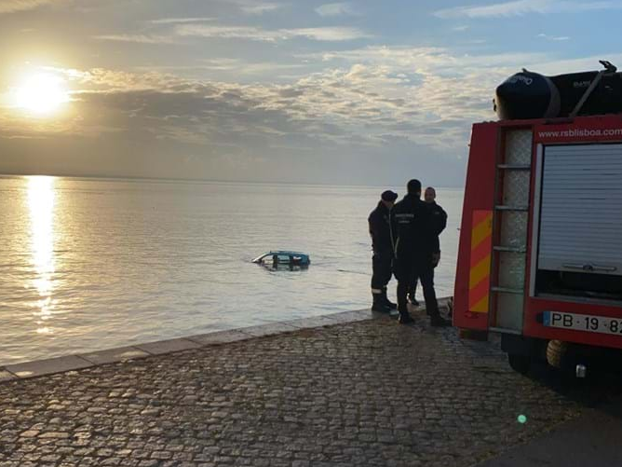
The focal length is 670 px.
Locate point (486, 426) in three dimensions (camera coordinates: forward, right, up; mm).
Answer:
(5584, 1454, -1598)

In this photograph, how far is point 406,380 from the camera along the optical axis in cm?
685

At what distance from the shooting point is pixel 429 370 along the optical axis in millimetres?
7276

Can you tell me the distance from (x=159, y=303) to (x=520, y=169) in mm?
10313

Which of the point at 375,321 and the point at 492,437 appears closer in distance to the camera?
the point at 492,437

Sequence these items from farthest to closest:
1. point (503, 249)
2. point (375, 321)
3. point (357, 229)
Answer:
point (357, 229) → point (375, 321) → point (503, 249)

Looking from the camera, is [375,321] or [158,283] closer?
[375,321]

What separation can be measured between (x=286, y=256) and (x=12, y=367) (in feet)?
55.9

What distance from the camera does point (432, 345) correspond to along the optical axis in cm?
851

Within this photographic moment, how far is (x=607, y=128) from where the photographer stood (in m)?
5.91

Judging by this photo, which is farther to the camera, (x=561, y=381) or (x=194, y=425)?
(x=561, y=381)

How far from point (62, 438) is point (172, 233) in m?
33.7

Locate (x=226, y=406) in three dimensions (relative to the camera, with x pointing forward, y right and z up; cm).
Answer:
(585, -74, -152)

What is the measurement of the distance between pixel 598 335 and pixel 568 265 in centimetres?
66

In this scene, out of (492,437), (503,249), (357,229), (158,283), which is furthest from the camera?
(357,229)

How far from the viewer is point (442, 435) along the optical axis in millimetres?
5328

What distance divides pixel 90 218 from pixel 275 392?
49.9 meters

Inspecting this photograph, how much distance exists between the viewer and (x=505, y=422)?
5.71 meters

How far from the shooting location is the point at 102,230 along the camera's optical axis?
131 feet

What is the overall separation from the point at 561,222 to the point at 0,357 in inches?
312

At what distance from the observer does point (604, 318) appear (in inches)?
236

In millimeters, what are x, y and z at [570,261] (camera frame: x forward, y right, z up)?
(6119, 2346, -253)

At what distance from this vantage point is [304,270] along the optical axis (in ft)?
73.5
